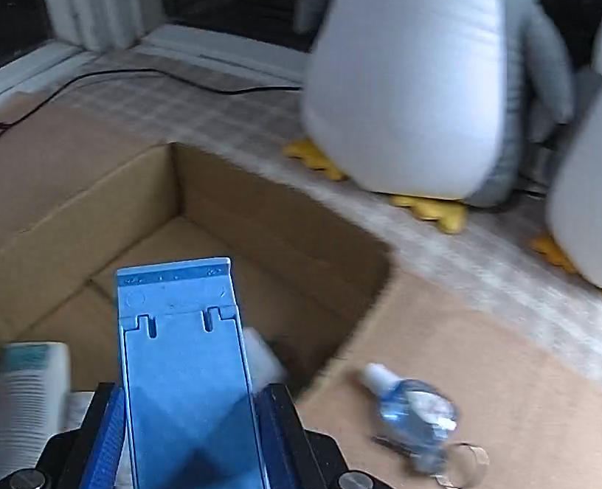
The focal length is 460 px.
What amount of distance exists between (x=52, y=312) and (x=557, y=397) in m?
0.32

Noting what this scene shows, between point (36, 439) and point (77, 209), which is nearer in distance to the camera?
point (36, 439)

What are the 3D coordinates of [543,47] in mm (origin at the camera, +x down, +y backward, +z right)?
(-130, -255, 170)

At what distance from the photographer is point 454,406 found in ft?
0.76

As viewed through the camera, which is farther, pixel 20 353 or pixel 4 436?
pixel 20 353

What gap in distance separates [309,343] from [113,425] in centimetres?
16.1

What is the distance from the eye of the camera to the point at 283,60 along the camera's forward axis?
478mm

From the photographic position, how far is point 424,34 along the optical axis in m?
0.26

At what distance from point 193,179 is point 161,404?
19.8cm

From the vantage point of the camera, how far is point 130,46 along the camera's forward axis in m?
0.55

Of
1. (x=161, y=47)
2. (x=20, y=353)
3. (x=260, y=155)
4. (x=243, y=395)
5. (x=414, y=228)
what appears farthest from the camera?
(x=161, y=47)

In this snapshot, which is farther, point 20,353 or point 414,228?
point 414,228

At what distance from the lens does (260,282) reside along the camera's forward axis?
0.28m

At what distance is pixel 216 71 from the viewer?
490 mm

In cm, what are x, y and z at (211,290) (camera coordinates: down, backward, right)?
(1.4, -13.7, -2.7)

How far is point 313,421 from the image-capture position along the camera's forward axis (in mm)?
222

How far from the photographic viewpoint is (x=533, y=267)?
0.32 metres

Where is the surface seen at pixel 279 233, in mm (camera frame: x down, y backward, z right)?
(-6, -266, -13)

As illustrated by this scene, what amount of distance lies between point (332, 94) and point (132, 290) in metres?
0.24

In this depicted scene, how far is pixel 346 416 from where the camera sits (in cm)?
22.5

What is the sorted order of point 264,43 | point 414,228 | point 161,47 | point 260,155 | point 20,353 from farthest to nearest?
1. point 161,47
2. point 264,43
3. point 260,155
4. point 414,228
5. point 20,353

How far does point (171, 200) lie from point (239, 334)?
19.2cm

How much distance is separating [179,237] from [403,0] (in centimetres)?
21.7
